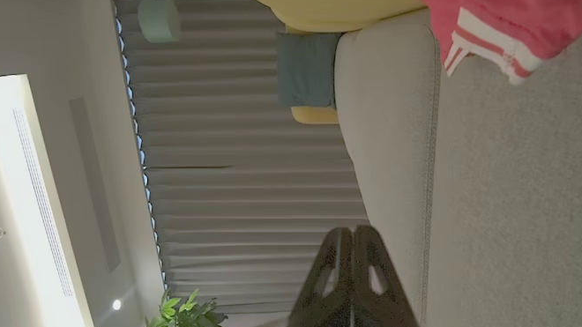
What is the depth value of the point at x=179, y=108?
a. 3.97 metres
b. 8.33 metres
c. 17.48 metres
a. 3.97 metres

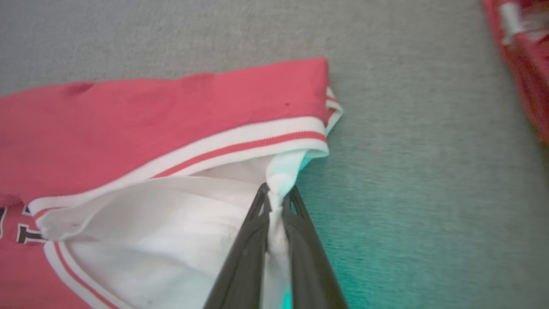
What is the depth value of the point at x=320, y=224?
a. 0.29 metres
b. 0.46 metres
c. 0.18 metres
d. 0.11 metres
d. 0.11 metres

